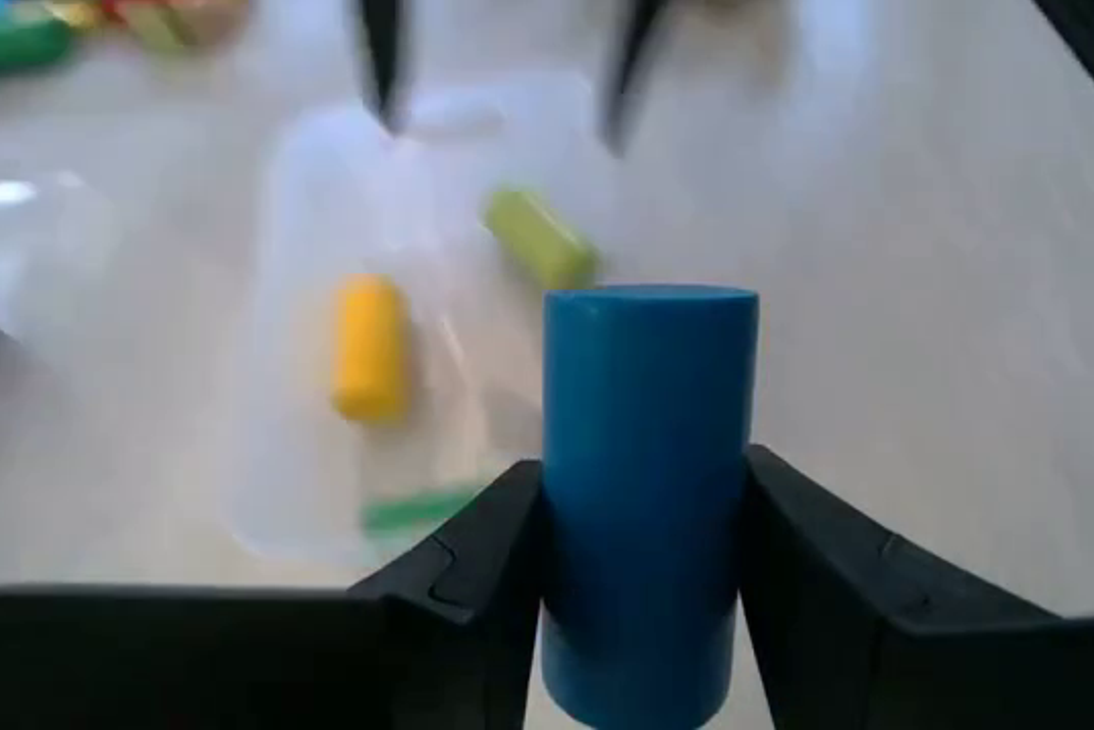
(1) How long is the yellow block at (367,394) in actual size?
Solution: About 66 millimeters.
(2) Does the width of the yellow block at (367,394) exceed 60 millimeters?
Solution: No.
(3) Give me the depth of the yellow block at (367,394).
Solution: Depth: 271 millimeters.
